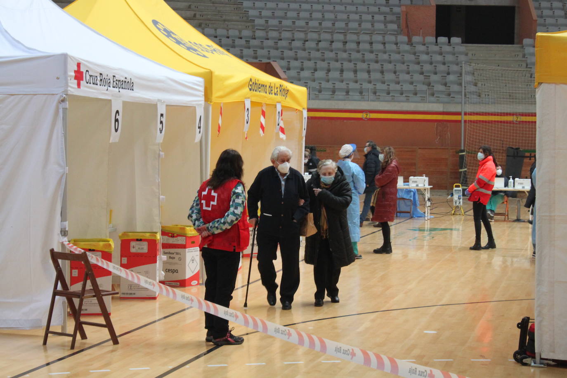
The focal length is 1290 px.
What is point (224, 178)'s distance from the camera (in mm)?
9763

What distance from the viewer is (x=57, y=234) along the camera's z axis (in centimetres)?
1033

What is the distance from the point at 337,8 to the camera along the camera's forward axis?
48.8 meters

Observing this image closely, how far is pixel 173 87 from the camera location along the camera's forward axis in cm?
1295

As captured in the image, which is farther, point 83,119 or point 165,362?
point 83,119

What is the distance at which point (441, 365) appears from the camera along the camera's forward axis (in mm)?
8921

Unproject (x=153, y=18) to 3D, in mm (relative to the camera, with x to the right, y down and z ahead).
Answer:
(-1682, -2206, 16780)

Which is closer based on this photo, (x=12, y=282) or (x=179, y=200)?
(x=12, y=282)

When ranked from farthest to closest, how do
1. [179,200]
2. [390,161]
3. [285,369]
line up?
[390,161], [179,200], [285,369]

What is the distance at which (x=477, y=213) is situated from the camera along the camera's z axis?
64.1 ft

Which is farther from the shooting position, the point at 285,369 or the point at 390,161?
the point at 390,161

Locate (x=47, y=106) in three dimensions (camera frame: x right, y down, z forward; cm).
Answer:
(-186, -65, 1021)

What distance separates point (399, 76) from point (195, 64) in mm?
28914

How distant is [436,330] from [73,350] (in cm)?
316

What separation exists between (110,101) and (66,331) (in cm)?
294

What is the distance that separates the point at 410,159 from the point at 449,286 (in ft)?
90.9

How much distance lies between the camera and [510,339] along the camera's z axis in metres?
10.4

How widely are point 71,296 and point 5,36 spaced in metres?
2.49

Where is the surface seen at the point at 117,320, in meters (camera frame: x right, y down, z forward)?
(-1.44, 1.15, 11.29)

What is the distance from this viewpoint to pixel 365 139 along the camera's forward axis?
42.6 m

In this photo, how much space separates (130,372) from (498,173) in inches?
820

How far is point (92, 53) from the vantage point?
11591mm

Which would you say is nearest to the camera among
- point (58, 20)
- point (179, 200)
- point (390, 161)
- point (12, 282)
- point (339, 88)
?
point (12, 282)
